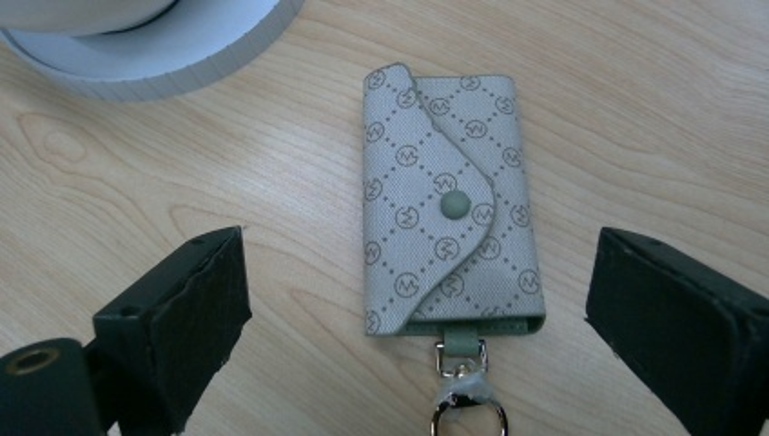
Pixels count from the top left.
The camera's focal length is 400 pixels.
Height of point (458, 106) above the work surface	18 mm
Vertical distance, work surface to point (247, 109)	0 mm
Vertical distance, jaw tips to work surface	50 mm
